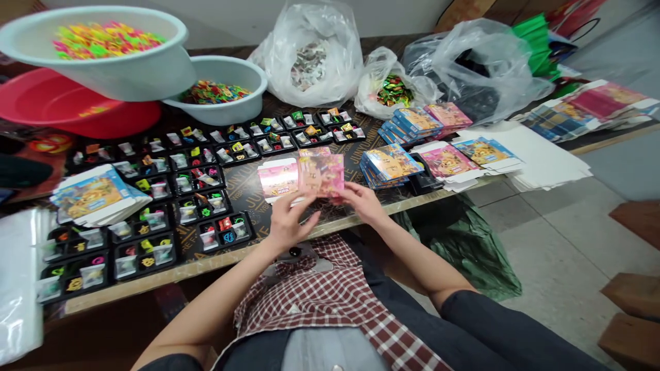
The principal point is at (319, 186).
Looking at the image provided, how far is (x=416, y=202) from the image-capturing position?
44.6 centimetres

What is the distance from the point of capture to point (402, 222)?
0.587 metres

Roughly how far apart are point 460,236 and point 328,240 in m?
0.636

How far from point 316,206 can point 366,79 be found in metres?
0.593

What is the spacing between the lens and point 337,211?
44.5cm

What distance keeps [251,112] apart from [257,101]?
59 mm

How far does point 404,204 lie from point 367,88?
0.528 m

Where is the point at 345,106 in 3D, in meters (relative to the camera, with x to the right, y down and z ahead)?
(0.103, -0.412, 0.624)

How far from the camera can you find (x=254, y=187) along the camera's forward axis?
0.465 meters

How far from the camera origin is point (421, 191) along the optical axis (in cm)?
46.5

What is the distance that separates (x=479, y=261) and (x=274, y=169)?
92.1 cm

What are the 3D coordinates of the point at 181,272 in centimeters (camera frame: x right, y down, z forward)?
(-29.3, 24.3, 34.4)

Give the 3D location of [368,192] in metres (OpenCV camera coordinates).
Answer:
(0.099, 0.015, 0.321)

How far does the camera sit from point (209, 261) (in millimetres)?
355

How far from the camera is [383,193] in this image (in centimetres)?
47.8

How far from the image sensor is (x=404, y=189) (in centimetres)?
49.0

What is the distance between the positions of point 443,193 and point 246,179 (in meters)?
0.584

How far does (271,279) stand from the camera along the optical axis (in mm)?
372
